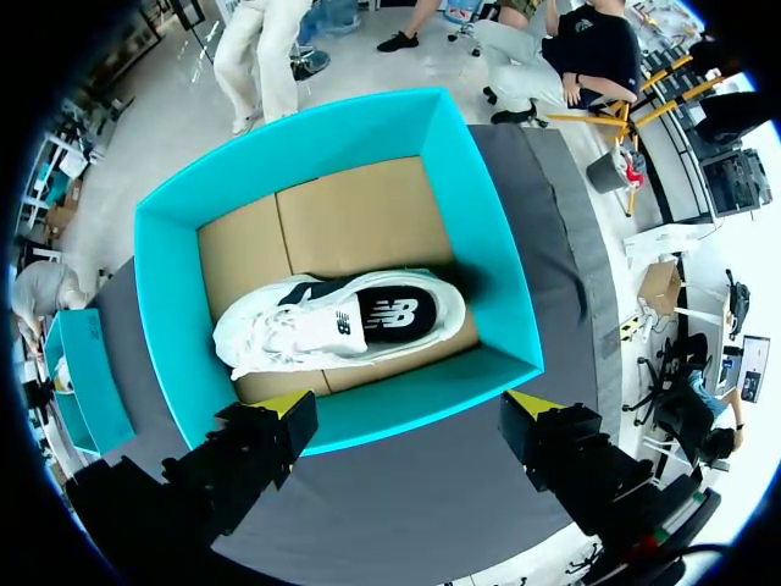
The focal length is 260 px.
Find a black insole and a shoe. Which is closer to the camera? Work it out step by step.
Black insole: pixel (397, 311), depth ≈ 27.8 cm
Shoe: pixel (302, 322), depth ≈ 21.8 cm
Comparison: 21.8 < 27.8
Closer to the camera: shoe
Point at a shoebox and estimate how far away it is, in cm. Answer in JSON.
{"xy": [356, 186], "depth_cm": 31.2}
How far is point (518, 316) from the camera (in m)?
0.23
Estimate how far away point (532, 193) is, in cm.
35.6
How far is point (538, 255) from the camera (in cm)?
35.7
